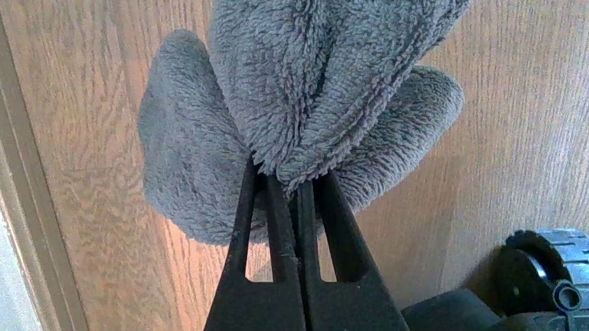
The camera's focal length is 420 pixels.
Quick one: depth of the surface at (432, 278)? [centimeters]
~58.3 cm
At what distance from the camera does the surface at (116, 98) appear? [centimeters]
~44.0 cm
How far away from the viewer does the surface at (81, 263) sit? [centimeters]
~51.9 cm
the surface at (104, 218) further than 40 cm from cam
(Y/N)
Y
